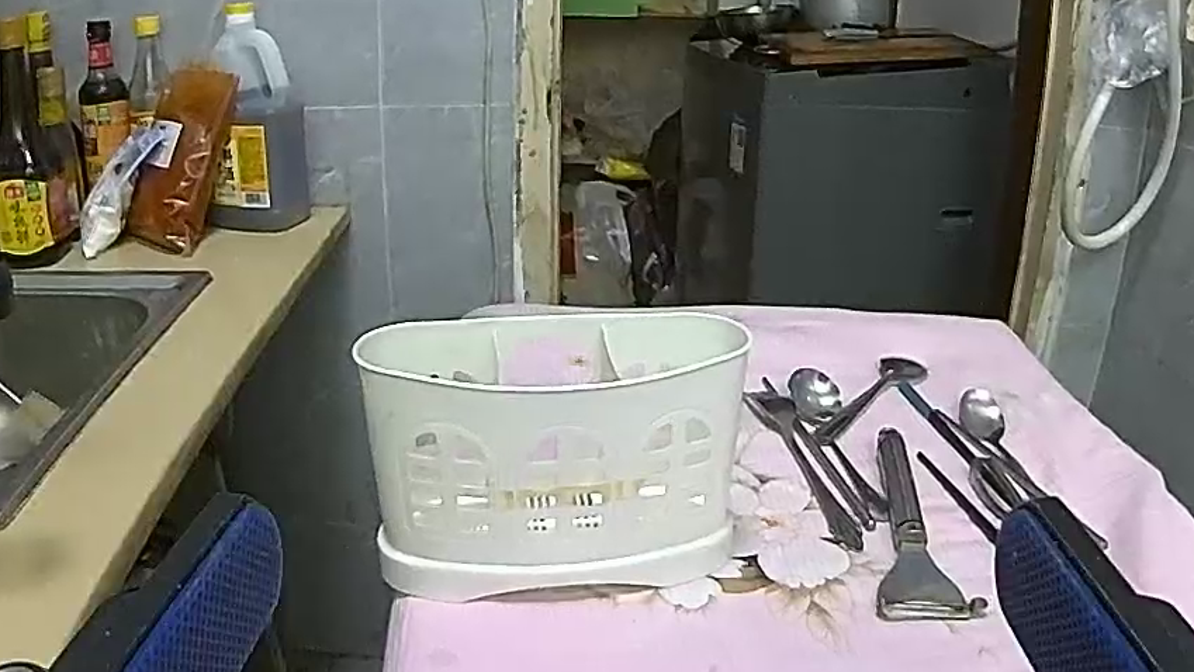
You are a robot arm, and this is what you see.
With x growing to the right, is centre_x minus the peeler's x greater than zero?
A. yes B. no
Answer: B
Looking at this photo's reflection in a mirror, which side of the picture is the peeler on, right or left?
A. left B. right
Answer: A
